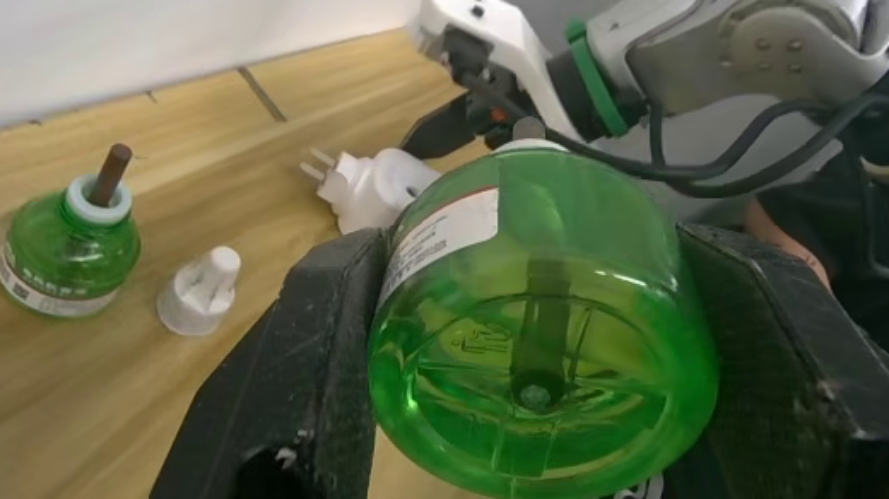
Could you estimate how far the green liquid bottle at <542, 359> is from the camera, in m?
~0.080 m

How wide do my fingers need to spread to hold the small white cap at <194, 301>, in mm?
~25 mm

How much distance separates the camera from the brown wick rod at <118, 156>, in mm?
~225 mm

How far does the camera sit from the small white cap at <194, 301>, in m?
~0.272 m

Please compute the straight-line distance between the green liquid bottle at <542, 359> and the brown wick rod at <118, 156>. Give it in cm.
~19.6 cm

